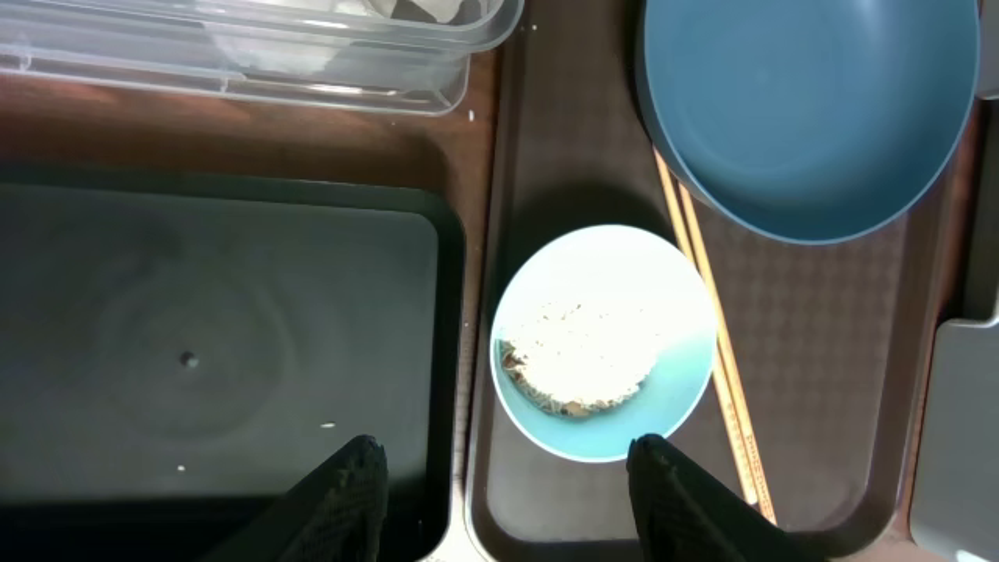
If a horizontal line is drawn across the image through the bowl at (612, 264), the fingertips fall below it.
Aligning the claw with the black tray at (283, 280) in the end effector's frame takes 0.114m left and 0.043m down.
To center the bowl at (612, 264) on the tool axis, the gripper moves 0.060m right and 0.041m down.
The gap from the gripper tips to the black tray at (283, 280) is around 0.206m.
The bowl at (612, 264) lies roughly 0.196m from the fingertips.
